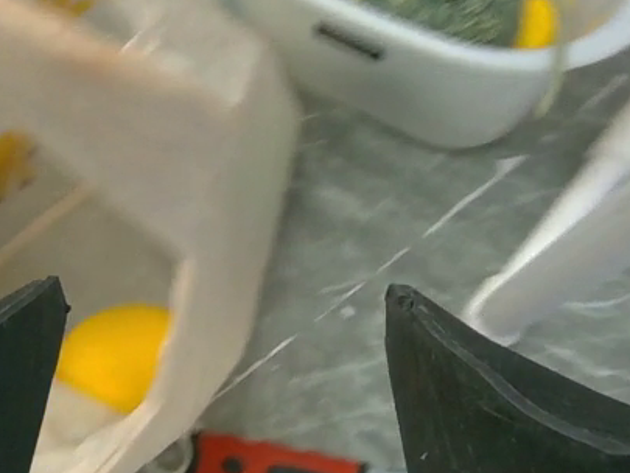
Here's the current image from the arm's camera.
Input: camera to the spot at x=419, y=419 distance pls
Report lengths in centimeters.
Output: 12.2
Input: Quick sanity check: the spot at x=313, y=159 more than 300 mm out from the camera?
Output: Yes.
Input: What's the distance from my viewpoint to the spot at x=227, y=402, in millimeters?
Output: 429
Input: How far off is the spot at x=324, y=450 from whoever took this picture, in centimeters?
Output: 42.2
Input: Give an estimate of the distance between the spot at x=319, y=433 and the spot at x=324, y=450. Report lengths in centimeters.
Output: 1.0
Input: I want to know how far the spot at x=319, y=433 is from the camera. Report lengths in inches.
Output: 16.8
